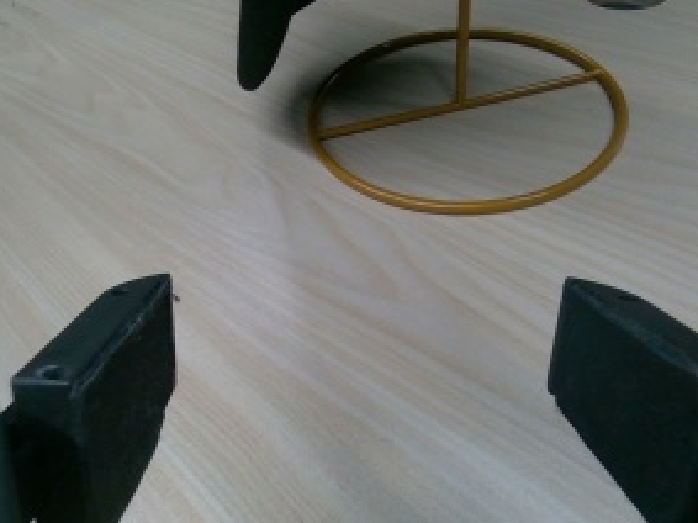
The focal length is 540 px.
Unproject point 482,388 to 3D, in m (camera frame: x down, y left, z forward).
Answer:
(0.043, -0.045, 0.185)

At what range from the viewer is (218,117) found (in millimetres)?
308

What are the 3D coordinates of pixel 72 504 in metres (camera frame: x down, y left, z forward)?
(0.030, 0.034, 0.064)

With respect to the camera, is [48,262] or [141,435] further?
[48,262]

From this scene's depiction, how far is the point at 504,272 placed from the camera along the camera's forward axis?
217mm

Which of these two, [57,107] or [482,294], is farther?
[57,107]

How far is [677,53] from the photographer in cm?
30.7

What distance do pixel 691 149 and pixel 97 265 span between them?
0.28 m

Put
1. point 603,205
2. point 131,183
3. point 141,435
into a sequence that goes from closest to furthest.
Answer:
point 141,435, point 603,205, point 131,183

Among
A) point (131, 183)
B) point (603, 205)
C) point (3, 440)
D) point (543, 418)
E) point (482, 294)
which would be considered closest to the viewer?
point (3, 440)

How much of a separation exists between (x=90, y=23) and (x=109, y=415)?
1.453 feet

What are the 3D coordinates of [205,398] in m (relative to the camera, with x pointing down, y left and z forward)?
(0.049, 0.052, 0.190)

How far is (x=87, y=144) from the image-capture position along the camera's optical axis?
303 mm

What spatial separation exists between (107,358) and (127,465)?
1.7cm

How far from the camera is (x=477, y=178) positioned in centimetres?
25.3

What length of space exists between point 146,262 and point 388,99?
0.16m

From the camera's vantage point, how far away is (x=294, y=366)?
196 mm

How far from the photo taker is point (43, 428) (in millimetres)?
61

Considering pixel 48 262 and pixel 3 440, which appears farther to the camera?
pixel 48 262

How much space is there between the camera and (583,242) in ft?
0.73

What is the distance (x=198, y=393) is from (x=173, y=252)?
0.243 ft

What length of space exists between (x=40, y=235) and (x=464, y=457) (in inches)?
8.66

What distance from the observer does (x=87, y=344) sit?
0.07 metres
